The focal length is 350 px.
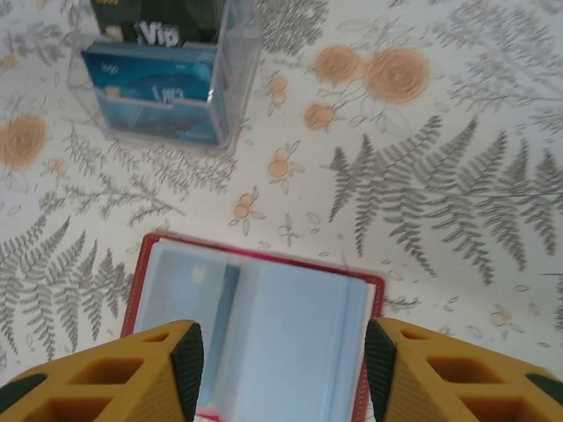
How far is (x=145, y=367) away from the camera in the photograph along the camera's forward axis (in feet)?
0.22

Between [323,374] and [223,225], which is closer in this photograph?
[323,374]

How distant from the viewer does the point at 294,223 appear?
0.22 metres

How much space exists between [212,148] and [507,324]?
206mm

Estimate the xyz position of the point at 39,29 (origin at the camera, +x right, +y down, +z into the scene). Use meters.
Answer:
(-0.210, -0.156, 0.297)

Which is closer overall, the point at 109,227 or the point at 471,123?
the point at 471,123

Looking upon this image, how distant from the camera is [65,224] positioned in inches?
10.09

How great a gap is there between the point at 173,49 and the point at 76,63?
132 millimetres

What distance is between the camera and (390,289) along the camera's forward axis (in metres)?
0.20

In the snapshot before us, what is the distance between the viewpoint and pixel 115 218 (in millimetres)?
249

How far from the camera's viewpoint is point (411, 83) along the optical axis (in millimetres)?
224

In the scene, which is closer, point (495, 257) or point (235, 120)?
point (495, 257)

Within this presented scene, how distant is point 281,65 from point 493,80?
0.452ft

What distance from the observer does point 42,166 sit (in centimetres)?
27.0

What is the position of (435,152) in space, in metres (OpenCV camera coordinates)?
(0.095, -0.036, 0.213)

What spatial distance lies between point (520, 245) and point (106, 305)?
0.26 metres

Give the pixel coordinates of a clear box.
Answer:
(235, 70)

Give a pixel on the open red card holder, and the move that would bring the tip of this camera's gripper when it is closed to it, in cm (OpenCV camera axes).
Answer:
[290,308], offset (0.4, 2.4, 11.2)

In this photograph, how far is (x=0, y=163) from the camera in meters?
0.28
